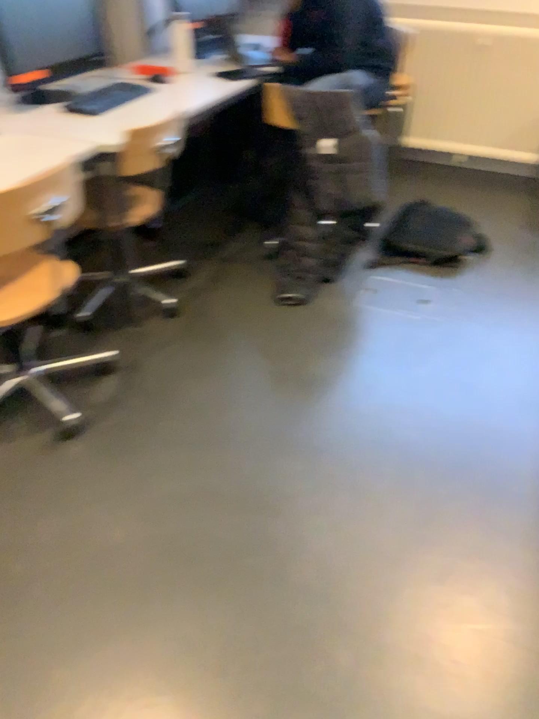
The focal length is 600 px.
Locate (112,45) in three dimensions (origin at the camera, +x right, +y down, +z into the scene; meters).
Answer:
(-0.80, -1.58, 3.09)

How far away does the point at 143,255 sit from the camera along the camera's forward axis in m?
2.70

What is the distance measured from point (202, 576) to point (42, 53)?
6.46 ft

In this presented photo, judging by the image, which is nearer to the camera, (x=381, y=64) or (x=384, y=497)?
(x=384, y=497)

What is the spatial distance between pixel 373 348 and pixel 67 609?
142 centimetres

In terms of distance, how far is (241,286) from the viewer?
273 centimetres

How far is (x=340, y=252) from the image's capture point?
8.84 ft

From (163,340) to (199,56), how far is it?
6.91ft

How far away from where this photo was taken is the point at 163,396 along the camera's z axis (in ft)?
6.92

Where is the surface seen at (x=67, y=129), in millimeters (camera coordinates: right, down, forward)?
(-736, -814, 2199)

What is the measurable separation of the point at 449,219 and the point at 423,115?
4.08ft

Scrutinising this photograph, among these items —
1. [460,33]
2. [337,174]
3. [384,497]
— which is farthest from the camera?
[460,33]

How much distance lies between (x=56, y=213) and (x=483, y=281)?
195 cm

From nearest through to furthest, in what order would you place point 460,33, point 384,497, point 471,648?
point 471,648
point 384,497
point 460,33

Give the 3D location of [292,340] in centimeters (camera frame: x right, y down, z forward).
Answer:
(9, -5, 240)

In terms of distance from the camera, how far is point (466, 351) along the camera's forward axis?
92.3 inches

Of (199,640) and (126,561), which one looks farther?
(126,561)

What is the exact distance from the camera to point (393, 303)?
263cm

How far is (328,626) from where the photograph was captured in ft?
4.68

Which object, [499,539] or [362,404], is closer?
[499,539]

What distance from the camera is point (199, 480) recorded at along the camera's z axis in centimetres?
179

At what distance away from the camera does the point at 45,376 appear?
2.14 metres

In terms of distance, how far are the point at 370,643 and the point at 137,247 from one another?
1.84 meters
